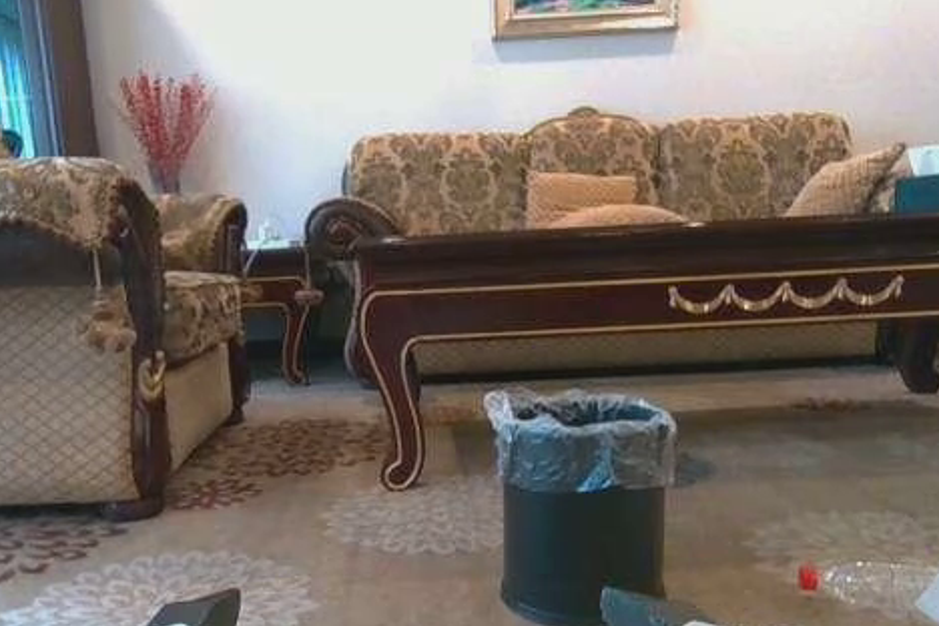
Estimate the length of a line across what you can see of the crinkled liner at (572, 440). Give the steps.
Actual size ≈ 22.1 cm
Edge pixels: (496, 440), (673, 440)
Apparent size = 673 - 496 = 177 px
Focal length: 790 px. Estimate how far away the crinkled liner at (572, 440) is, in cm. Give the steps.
Depth = focal length · actual size / apparent size = 790 · 22.1 / 177 = 98.6 cm
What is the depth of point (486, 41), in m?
3.437
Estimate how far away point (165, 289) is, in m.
1.620
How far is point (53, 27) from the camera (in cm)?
316.4
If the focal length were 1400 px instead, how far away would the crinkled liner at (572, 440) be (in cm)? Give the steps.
Depth = focal length · actual size / apparent size = 1400 · 22.1 / 177 = 174.8 cm
